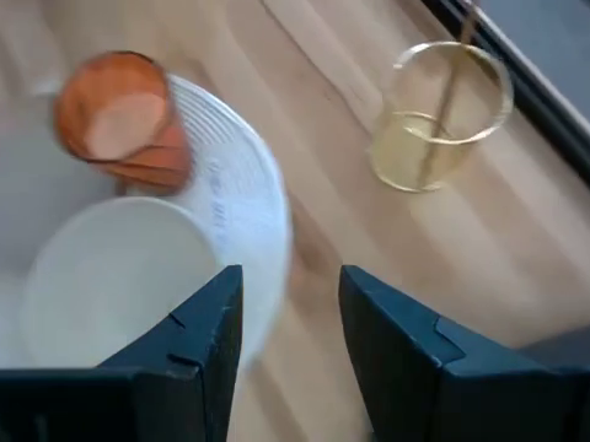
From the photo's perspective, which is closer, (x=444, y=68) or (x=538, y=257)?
(x=538, y=257)

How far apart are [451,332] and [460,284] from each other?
0.304 m

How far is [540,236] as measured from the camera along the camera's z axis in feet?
1.184

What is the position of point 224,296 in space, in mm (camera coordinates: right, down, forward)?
(-15, 16, 83)

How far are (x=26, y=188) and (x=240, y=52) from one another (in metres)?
0.257

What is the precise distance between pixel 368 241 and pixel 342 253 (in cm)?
2.6

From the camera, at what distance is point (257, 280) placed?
35.0cm

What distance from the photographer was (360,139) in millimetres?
387

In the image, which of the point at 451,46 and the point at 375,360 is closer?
the point at 375,360

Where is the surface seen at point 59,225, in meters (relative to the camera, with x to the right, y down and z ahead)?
(-0.224, 0.004, 0.362)

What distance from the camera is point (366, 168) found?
380mm

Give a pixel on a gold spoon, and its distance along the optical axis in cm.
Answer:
[459,62], 40.7 cm

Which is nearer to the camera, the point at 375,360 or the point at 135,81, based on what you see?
the point at 375,360

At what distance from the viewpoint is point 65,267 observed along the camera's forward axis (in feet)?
0.978

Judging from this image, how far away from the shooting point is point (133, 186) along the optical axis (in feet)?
1.198

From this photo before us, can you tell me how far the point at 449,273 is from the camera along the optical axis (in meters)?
0.353

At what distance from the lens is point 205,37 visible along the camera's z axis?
421 mm

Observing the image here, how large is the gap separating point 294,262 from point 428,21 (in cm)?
28.4
